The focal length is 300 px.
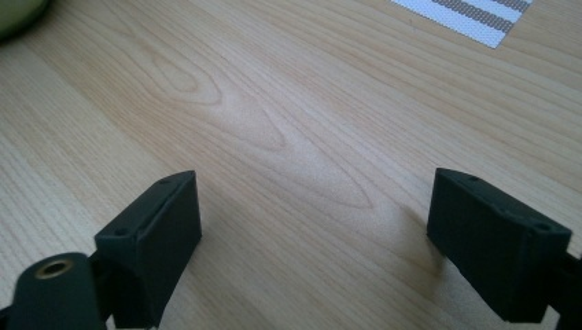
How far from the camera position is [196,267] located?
0.315 ft

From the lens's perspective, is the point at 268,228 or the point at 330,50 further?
the point at 330,50

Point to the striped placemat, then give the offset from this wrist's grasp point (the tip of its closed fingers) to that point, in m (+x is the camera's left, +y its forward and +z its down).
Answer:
(474, 15), offset (-0.090, 0.047, -0.086)

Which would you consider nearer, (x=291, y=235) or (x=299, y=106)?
(x=291, y=235)

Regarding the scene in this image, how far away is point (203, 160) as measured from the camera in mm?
115

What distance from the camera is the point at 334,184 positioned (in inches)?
4.34

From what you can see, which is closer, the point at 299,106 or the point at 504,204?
the point at 504,204

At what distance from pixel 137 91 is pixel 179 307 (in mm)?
93

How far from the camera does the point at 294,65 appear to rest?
141 mm

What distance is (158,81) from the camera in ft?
0.442

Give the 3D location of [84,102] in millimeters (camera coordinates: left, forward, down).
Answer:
(90, 129, -27)

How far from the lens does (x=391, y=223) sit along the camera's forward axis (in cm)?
10.3

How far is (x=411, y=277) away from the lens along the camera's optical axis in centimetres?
9.5

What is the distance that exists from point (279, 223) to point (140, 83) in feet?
0.300

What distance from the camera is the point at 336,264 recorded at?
0.097 meters

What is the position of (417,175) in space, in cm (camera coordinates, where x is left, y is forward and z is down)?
(-4.8, 11.2, 0.4)

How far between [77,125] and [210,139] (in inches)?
2.23

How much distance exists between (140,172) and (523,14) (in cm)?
20.6
